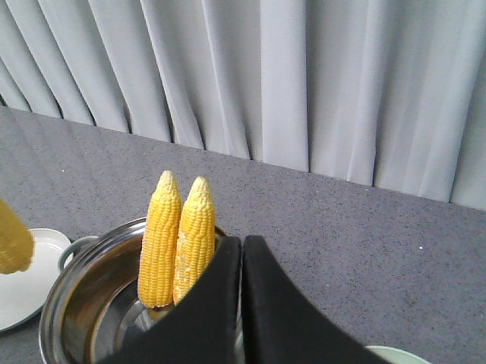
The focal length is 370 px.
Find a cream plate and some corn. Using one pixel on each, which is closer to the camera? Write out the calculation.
Cream plate: pixel (24, 290), depth ≈ 61.3 cm
Corn: pixel (157, 255), depth ≈ 47.9 cm
Depths: 47.9 < 61.3
Closer to the camera: corn
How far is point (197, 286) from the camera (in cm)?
8.5
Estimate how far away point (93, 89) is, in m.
0.907
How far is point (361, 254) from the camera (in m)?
0.607
